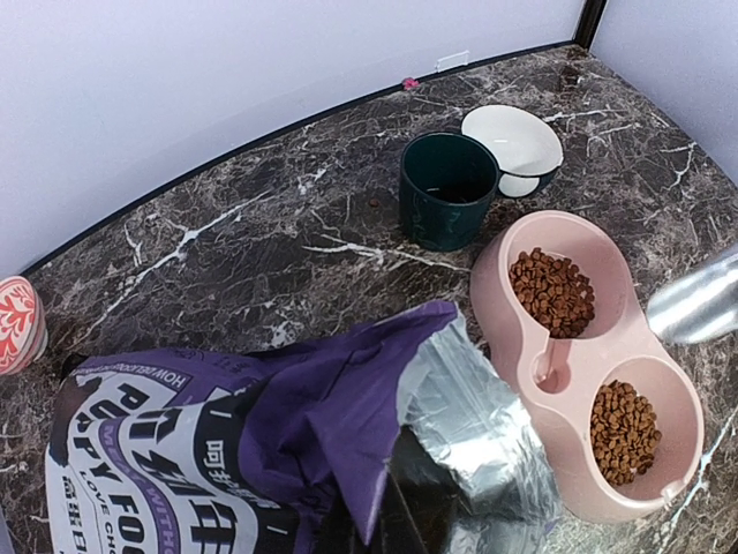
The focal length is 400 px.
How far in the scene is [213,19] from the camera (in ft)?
1.090

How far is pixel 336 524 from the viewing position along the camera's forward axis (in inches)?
2.66

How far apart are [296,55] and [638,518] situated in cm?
61.1

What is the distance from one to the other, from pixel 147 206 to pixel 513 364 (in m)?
0.435

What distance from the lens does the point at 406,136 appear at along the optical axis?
1.521 feet

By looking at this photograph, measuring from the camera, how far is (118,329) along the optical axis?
35.8cm

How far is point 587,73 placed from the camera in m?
0.543

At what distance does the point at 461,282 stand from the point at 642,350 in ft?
0.599

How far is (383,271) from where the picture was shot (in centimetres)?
37.8

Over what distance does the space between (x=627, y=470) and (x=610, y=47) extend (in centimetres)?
76.1

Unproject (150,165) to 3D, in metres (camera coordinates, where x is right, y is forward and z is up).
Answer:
(-0.259, 0.430, 0.140)

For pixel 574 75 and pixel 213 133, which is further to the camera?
pixel 574 75

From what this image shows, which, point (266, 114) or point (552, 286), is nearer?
point (552, 286)

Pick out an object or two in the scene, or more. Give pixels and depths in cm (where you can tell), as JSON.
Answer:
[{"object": "bag", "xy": [174, 463]}, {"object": "pink bowl", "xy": [542, 374], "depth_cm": 28.8}]

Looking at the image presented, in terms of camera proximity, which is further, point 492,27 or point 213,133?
point 492,27

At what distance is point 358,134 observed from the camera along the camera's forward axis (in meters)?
0.468

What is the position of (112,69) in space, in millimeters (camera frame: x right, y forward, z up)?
(-254, 312, 214)

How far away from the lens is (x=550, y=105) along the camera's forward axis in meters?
0.494
